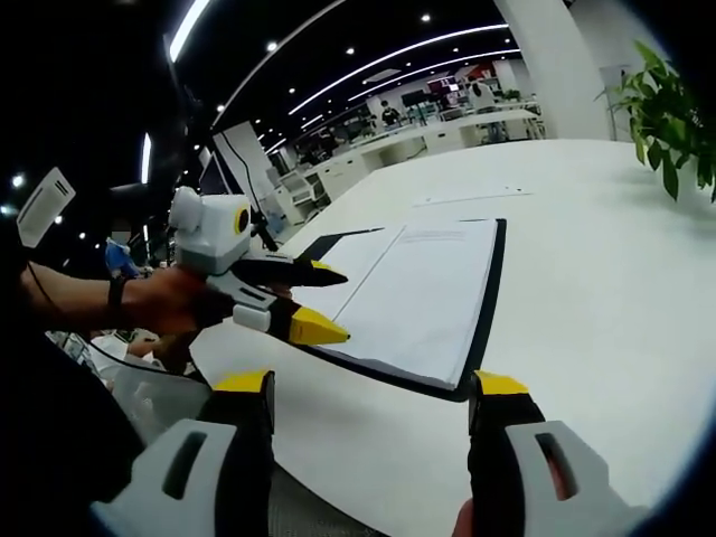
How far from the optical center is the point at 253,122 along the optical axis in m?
4.063

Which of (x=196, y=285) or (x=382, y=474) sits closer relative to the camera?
(x=382, y=474)

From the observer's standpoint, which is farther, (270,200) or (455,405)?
(270,200)

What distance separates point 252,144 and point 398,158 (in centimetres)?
302.7

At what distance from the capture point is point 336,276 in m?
0.277

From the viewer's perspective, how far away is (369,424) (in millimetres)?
193

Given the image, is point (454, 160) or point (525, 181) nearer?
point (525, 181)

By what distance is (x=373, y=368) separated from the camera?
24.4 cm

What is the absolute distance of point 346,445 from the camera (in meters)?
0.181

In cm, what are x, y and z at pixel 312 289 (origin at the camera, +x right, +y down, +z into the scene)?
(-10.2, 2.9, 43.3)

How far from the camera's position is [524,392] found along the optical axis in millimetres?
61

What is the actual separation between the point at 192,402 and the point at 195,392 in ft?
0.086

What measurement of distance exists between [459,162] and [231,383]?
0.893m

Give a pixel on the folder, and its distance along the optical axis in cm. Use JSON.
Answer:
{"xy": [431, 290], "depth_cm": 29.2}

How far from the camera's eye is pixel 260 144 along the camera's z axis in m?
4.016

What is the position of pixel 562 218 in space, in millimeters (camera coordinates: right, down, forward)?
(331, -94, 293)

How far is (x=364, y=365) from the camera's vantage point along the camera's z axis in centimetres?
25.2

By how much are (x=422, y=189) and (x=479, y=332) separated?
524mm
